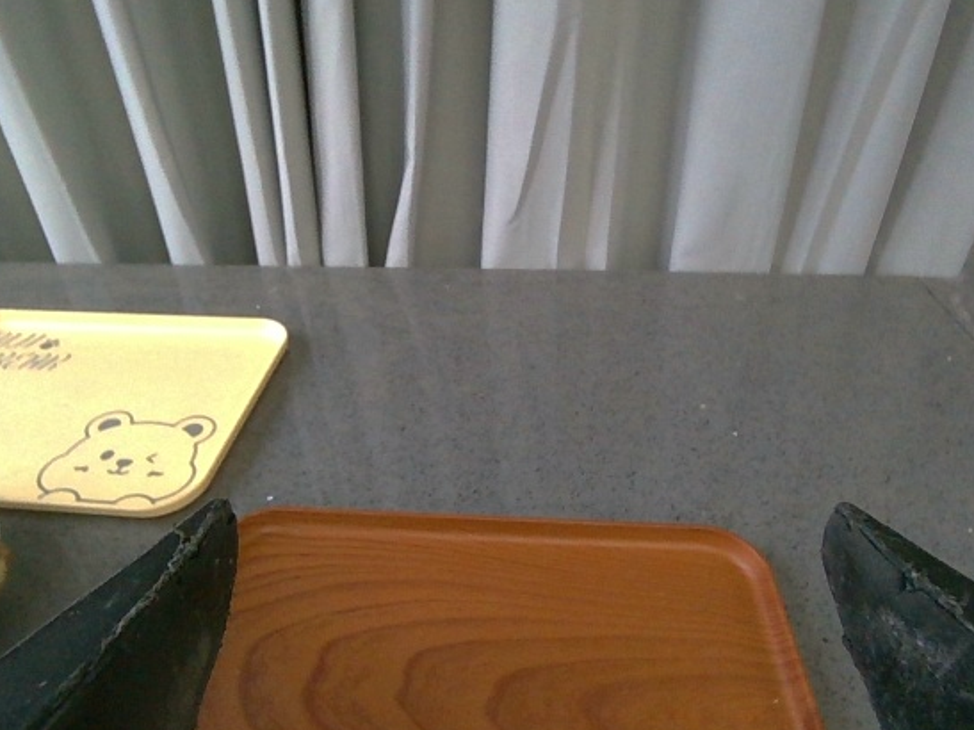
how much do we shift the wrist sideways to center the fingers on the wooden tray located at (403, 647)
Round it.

Left: 4 cm

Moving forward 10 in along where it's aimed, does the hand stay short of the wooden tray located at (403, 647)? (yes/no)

No

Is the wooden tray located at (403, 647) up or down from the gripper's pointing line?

Down

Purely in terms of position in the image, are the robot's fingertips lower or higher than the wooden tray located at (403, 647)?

Higher

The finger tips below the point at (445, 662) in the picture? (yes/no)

No

